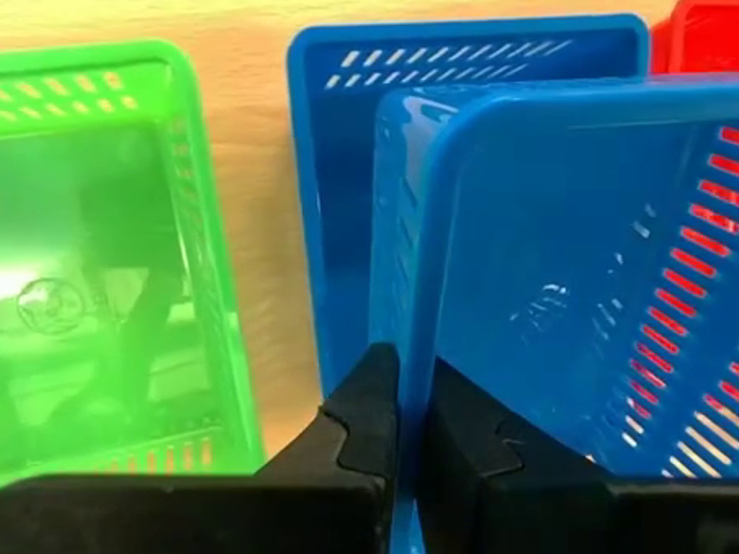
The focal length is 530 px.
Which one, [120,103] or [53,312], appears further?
[53,312]

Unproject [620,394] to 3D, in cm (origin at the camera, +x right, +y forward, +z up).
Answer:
(8.9, 18.8, -4.2)

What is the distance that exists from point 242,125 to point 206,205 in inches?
2.41

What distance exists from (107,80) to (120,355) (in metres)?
0.103

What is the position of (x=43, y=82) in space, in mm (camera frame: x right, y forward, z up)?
(-81, 129, 48)

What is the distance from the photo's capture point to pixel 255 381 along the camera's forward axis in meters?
0.214

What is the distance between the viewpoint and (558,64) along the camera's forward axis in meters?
0.169

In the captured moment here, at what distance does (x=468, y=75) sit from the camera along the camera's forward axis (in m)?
0.166

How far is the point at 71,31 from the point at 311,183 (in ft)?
0.320

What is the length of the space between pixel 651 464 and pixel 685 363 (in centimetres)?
3.7

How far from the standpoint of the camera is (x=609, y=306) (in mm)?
180

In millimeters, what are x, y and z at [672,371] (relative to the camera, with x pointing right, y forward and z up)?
(98, 172, -31)

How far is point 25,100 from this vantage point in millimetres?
143

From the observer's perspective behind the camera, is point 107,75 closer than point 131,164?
Yes

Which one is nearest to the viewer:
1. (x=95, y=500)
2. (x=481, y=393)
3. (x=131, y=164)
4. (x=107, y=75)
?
(x=95, y=500)

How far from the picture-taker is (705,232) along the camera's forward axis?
0.160 metres

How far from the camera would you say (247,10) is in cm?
18.0

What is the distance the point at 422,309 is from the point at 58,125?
0.152 m

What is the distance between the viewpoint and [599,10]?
218 mm

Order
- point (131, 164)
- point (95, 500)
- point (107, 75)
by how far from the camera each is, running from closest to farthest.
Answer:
point (95, 500) → point (107, 75) → point (131, 164)

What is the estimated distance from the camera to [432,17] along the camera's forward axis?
0.198m

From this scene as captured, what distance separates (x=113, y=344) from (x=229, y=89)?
0.102 m
